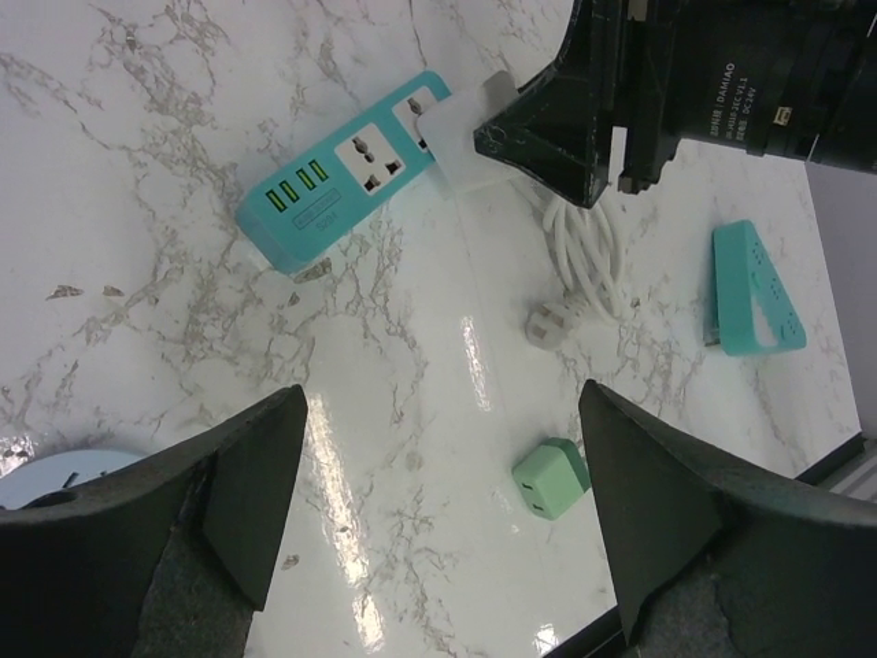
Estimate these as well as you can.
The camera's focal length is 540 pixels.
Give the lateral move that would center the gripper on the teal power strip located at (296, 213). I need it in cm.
Probably 8.0 cm left.
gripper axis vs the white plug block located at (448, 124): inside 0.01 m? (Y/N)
N
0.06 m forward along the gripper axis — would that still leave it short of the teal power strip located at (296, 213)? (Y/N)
Y
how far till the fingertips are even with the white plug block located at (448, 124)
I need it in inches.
Something like 8.1 in.
